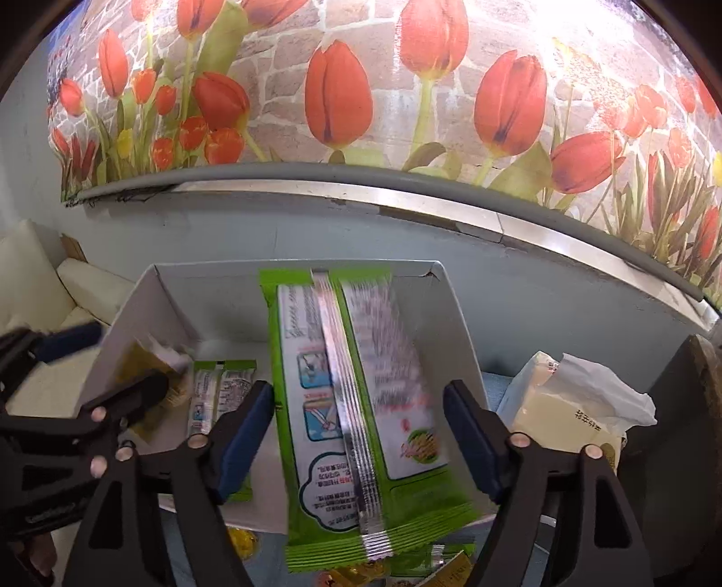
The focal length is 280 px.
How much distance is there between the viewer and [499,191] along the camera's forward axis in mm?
198

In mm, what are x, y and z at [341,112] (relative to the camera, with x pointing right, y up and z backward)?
(-12, 168, -189)

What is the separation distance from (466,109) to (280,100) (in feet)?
0.524

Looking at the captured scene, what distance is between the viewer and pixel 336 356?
124 mm

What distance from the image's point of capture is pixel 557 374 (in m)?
0.148

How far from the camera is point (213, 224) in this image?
365 mm

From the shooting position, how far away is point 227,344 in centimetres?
29.6

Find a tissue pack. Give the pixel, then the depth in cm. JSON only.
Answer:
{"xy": [573, 406], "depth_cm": 16.4}

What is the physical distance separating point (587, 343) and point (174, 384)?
1.763 feet

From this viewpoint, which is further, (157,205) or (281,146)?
(157,205)

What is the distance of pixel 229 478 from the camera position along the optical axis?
0.206 ft

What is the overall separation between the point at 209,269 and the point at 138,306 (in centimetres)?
8.2

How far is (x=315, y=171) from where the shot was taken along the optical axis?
0.227 metres

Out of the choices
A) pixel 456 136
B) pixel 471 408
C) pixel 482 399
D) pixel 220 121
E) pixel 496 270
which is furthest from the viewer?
pixel 496 270

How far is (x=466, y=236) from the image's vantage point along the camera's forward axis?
0.279 m

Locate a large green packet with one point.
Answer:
[361, 406]

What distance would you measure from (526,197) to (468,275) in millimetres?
130

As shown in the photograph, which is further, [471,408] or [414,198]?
[414,198]

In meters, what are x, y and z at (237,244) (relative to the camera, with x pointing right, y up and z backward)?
(-0.179, 0.101, -0.381)
